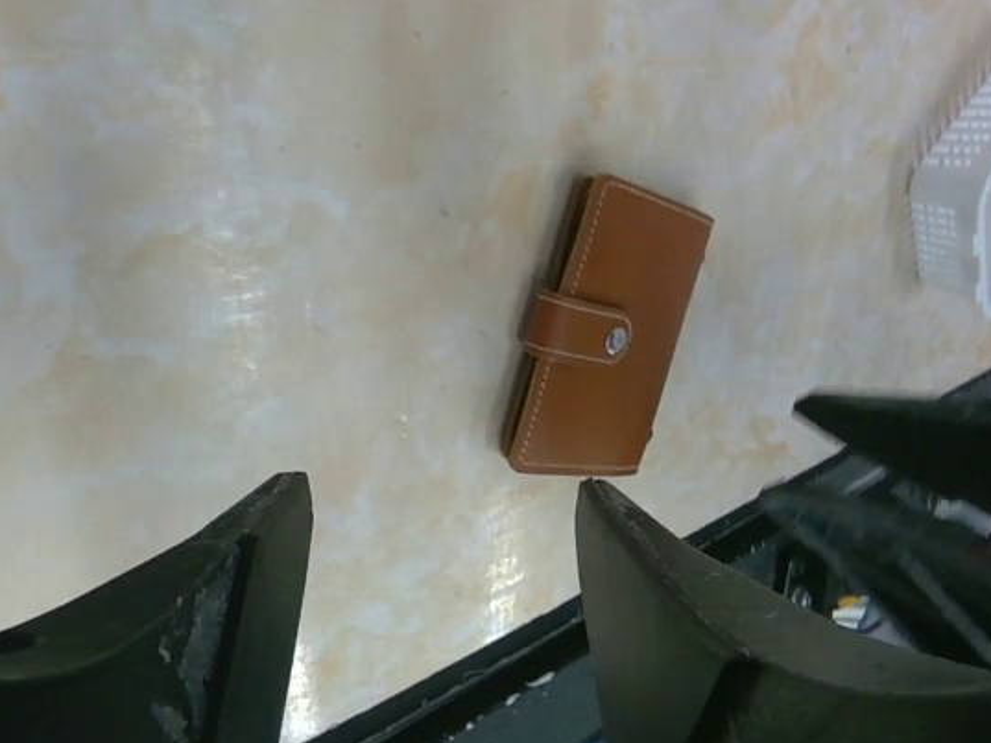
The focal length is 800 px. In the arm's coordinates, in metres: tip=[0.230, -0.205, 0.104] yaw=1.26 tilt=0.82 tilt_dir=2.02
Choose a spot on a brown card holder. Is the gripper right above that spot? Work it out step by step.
Brown card holder: at (600, 323)
Where the gripper would land: (232, 377)
Offset right in the picture ~ 0.123 m
Offset up in the picture ~ 0.001 m
Picture right, in the arm's axes = (cos(yaw), sin(yaw)) = (cos(1.26), sin(1.26)) = (0.306, 0.952)
Picture up, in the arm's axes = (-sin(yaw), cos(yaw)) = (-0.952, 0.306)
Move = offset right * picture right + offset up * picture up = 0.123 * (0.306, 0.952) + 0.001 * (-0.952, 0.306) = (0.037, 0.117) m
New position = tip + move = (0.230, -0.205) + (0.037, 0.117) = (0.267, -0.088) m
Length of the move = sqrt(0.037**2 + 0.117**2) = 0.123 m
Lined up (within 0.02 m)? 0.123 >= 0.02, so no
